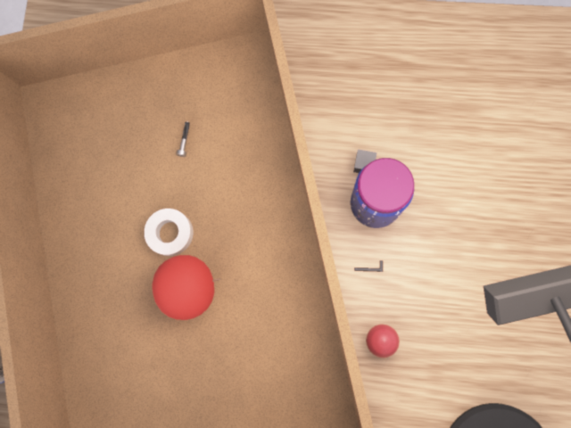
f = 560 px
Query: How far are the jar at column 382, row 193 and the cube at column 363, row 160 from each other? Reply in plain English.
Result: The real-world distance between the jar at column 382, row 193 and the cube at column 363, row 160 is approximately 5 inches.
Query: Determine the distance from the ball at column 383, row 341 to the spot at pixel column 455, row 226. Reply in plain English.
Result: As the crow flies, the ball at column 383, row 341 to the spot at pixel column 455, row 226 is 7 inches.
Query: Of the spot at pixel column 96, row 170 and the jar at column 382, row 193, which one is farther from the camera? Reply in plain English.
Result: In terms of distance to the camera, between the jar at column 382, row 193 and the spot at pixel column 96, row 170 the larger belongs to the spot at pixel column 96, row 170.
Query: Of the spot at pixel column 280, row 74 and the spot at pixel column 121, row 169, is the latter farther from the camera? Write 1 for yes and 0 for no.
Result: 1
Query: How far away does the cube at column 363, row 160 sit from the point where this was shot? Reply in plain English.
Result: From the lens, the cube at column 363, row 160 is about 30 inches away.
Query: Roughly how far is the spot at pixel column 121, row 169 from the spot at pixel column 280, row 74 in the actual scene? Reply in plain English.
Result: The vector from the spot at pixel column 121, row 169 to the spot at pixel column 280, row 74 has a length of 11 inches.
